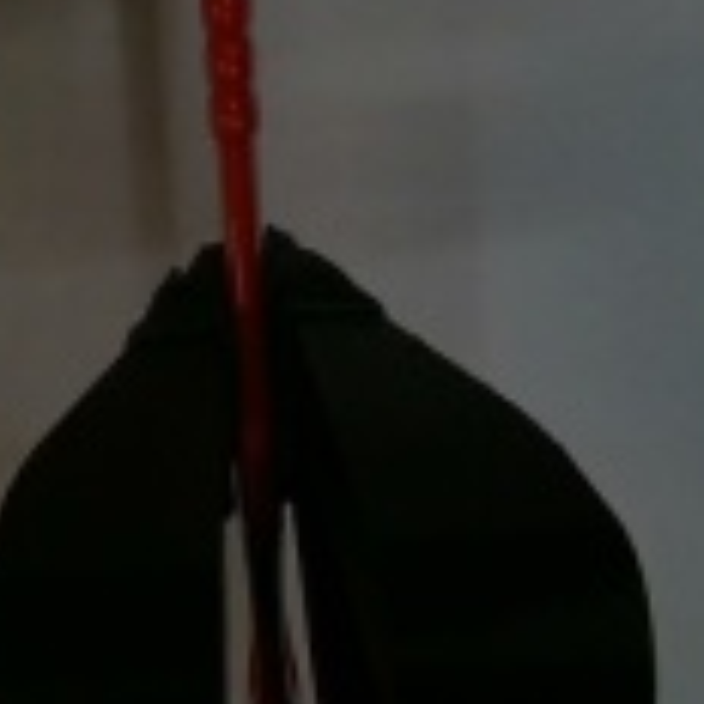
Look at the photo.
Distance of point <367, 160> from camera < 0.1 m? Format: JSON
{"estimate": false}
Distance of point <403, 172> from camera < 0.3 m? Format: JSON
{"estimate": true}
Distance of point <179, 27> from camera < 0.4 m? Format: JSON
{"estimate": true}
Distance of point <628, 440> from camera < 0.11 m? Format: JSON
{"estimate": false}
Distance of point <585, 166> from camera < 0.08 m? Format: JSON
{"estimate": false}
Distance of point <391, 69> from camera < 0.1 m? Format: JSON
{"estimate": false}
